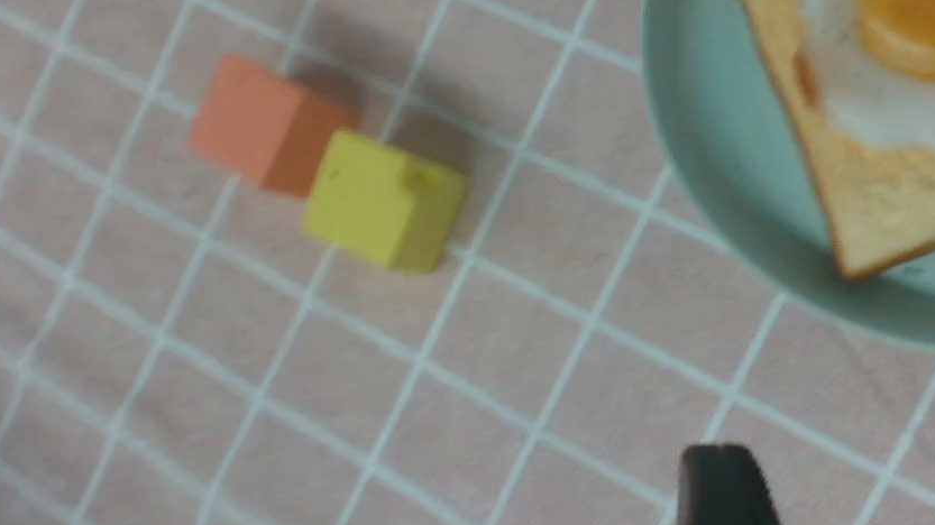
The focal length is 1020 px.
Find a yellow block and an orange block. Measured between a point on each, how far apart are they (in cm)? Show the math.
Yellow block: pixel (384, 203), depth ≈ 31.4 cm
Orange block: pixel (264, 125), depth ≈ 32.8 cm
Difference across the image ≈ 4.8 cm
Depth difference = 32.8 - 31.4 = 1.4 cm
Straight-line distance = √(difference across the image² + depth difference²) = √(4.8² + 1.4²) = 5.0 cm
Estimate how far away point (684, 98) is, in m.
0.309
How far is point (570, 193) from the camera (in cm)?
32.9
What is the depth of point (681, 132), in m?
0.305
